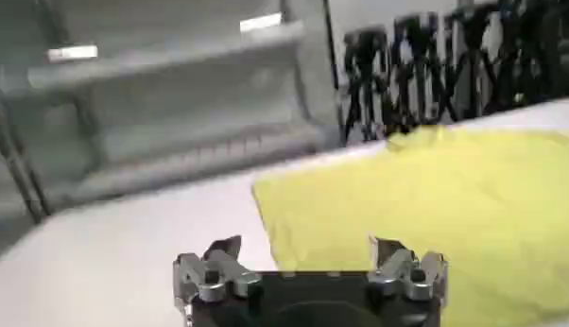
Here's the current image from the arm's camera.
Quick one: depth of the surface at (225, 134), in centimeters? 140.0 cm
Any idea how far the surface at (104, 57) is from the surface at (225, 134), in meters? 0.578 m
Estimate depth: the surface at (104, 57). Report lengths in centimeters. 127.7 cm
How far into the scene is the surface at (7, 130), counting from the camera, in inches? 33.6 in
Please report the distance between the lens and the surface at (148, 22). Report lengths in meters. 1.282 m
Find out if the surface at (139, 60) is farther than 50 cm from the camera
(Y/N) Y
